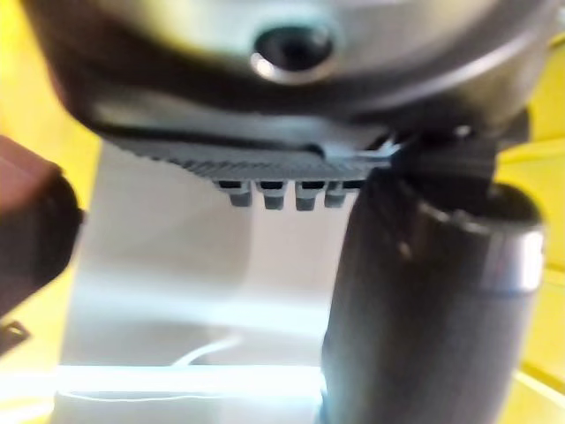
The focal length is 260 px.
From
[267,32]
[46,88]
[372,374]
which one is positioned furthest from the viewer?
[46,88]

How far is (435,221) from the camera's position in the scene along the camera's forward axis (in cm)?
4.4

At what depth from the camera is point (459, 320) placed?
44 mm

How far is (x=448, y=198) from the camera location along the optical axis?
46 mm

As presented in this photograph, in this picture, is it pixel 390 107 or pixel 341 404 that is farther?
pixel 341 404

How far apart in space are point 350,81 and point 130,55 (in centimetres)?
3.2

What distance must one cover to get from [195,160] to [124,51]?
0.028 meters

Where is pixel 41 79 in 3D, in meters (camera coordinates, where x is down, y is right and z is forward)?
(-0.148, -0.253, 0.260)

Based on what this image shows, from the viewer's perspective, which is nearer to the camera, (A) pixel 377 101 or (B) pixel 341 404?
(A) pixel 377 101

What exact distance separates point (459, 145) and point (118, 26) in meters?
0.056

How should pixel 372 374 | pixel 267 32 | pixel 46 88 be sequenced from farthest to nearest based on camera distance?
1. pixel 46 88
2. pixel 372 374
3. pixel 267 32

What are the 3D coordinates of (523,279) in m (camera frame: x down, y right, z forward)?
(0.008, 0.033, 0.038)

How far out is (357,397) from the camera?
0.062 m

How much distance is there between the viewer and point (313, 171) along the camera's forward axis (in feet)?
0.269

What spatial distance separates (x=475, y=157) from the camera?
0.158 ft

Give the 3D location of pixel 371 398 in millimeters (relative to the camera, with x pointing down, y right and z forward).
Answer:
(38, 17, 59)

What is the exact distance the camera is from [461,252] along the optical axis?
4.2cm

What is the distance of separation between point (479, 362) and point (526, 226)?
2.4 cm

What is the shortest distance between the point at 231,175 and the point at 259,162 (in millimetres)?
22

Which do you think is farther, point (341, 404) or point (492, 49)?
point (341, 404)

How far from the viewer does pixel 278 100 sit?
0.141 ft

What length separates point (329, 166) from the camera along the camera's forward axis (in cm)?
7.1
